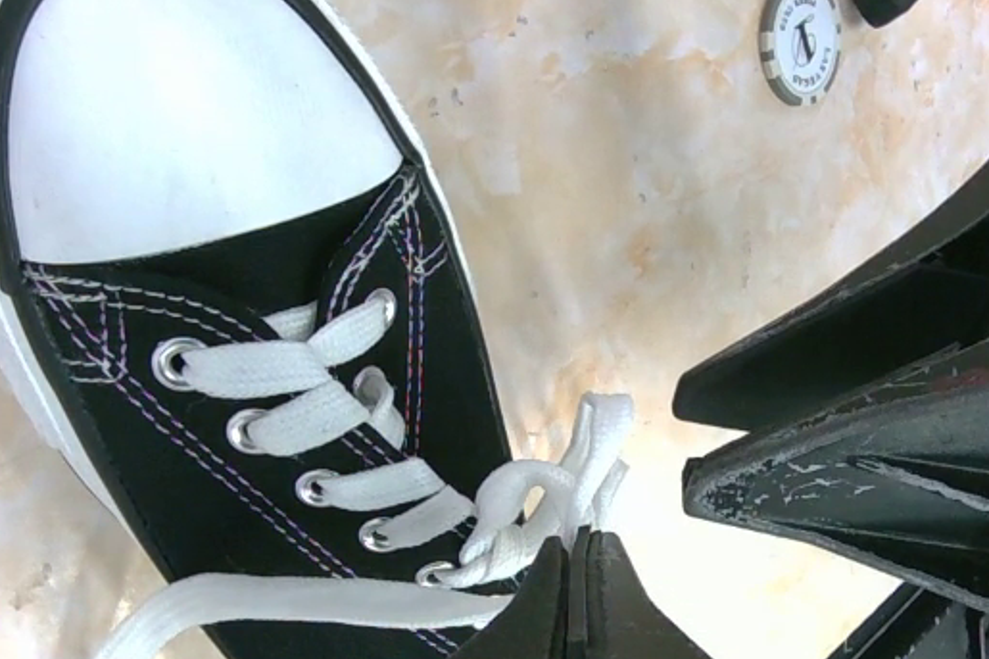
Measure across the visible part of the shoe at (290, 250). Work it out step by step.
Real size ~ 9.0 cm
Endpoints: (45, 437), (423, 150)
Apparent size = sqrt((423 - 45)**2 + (437 - 150)**2) = 475 px
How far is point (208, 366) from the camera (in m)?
0.139
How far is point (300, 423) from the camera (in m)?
0.148
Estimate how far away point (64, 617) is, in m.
0.171
